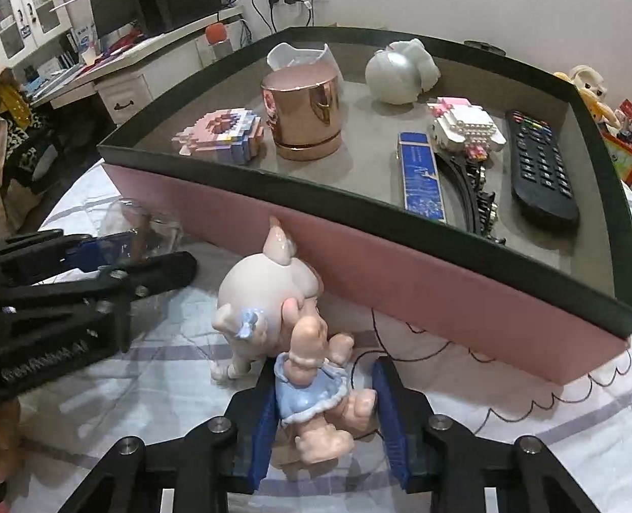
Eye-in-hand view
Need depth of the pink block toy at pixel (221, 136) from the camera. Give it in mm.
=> 184
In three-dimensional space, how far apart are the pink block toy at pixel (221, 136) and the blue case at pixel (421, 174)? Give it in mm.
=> 124
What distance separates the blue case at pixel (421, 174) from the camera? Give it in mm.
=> 153
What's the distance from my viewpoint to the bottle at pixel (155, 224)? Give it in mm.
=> 162
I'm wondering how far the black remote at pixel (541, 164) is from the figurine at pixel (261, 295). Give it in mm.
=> 181
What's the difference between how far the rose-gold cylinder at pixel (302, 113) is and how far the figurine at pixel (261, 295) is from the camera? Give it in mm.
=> 69
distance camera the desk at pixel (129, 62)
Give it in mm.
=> 679
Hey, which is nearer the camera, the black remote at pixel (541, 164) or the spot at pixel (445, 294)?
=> spot at pixel (445, 294)
